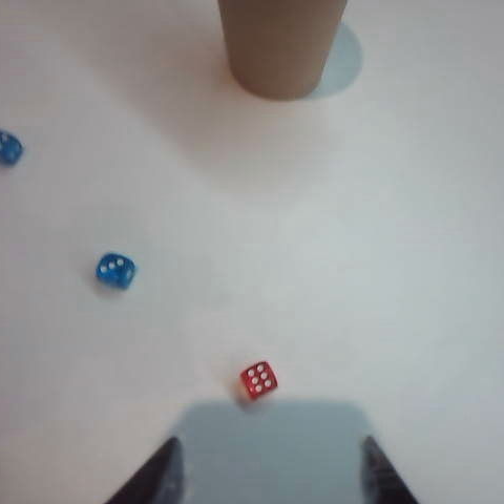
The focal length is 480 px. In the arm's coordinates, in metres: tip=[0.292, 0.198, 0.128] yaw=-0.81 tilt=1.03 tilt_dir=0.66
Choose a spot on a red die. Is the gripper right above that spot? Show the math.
Red die: at (256, 380)
Where the gripper would land: (250, 464)
Offset right in the picture ≈ 0.000 m
Offset up in the picture ≈ 0.029 m
Picture right, in the arm's axes = (cos(yaw), sin(yaw)) = (cos(-0.81), sin(-0.81)) = (0.689, -0.724)
Picture up, in the arm's axes = (-sin(yaw), cos(yaw)) = (0.724, 0.689)
Move = offset right × picture right + offset up × picture up = 0.000 × (0.689, -0.724) + 0.029 × (0.724, 0.689) = (0.021, 0.020) m
Target = tip + move = (0.292, 0.198) + (0.021, 0.020) = (0.313, 0.218) m
Length of the move = √(0.021² + 0.020²) = 0.029 m
Lined up (within 0.02 m)? 0.029 ≥ 0.02, so no
